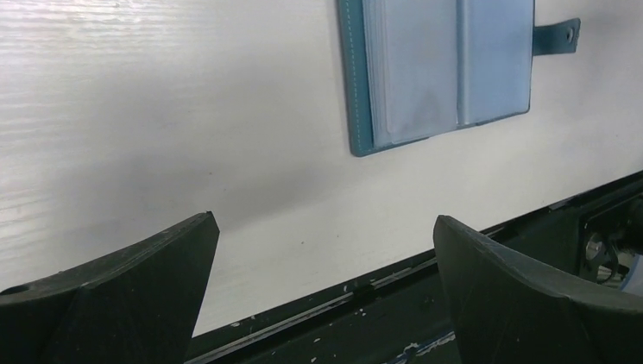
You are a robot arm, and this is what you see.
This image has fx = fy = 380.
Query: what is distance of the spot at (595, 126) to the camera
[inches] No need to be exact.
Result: About 13 in from the camera.
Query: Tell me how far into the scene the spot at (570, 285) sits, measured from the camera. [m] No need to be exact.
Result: Approximately 0.08 m.
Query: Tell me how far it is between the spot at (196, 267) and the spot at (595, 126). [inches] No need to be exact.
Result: Straight line: 15 in.
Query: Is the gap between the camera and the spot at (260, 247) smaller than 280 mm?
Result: yes
